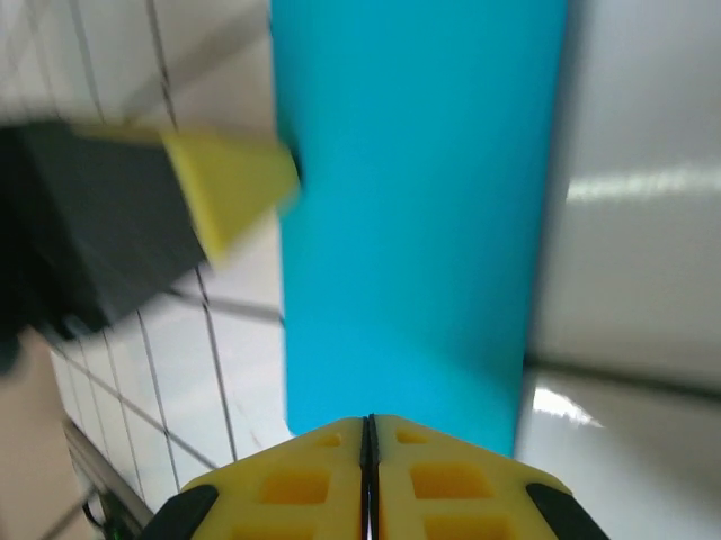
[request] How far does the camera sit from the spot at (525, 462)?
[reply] 11 cm
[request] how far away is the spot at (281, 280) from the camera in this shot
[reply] 16 cm
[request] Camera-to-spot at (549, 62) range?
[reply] 8 cm
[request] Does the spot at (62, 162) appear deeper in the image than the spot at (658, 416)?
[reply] Yes
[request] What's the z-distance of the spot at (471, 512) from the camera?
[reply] 6 cm
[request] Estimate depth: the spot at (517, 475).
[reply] 6 cm
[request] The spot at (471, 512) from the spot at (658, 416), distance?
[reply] 5 cm
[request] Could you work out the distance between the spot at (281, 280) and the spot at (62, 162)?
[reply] 8 cm
